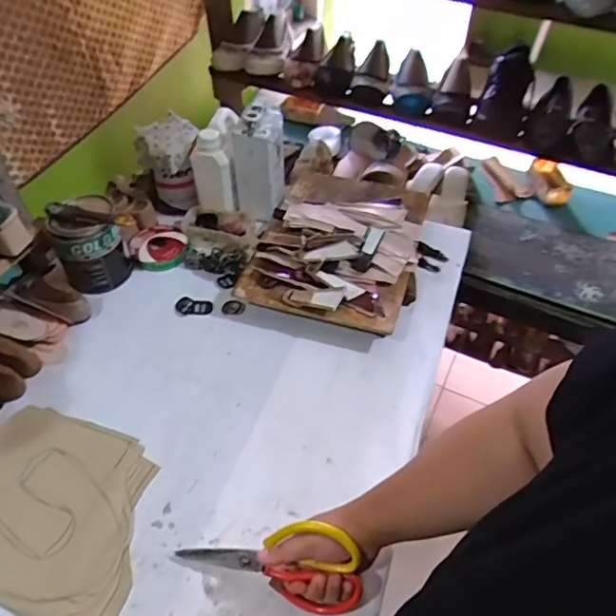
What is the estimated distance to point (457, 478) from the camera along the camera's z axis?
19.51 inches

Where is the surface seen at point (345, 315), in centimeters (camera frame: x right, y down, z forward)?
(5.7, 1.1, 81.7)

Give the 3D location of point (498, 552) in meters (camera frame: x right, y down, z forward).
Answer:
(0.098, 0.125, 0.275)

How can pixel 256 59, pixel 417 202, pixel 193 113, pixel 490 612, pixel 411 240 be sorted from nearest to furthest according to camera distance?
pixel 490 612, pixel 411 240, pixel 417 202, pixel 256 59, pixel 193 113

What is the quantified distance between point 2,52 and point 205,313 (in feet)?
2.303

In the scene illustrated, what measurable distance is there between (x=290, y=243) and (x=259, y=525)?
434 mm

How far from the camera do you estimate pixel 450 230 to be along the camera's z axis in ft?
3.296

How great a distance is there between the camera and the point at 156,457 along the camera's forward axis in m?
0.717

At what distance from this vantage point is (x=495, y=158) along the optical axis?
56.44 inches

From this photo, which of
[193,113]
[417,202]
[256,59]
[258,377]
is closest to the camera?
[258,377]

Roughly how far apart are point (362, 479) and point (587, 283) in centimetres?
72.7

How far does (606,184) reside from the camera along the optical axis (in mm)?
1374

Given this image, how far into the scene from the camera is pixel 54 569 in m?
0.615

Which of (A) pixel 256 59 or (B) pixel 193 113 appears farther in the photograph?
(B) pixel 193 113

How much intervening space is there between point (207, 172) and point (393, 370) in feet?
1.589

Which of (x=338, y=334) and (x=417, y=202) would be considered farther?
(x=417, y=202)

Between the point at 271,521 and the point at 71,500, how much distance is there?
0.250 m

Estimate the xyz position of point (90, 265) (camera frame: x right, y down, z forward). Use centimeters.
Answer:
(-34.7, -6.7, 85.6)

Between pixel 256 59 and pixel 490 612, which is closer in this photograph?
pixel 490 612

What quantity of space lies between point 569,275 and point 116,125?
1.358 m

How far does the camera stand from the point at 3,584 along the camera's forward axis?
1.991 feet

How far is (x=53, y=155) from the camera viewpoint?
1.280m

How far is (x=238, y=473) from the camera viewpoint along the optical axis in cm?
70.6
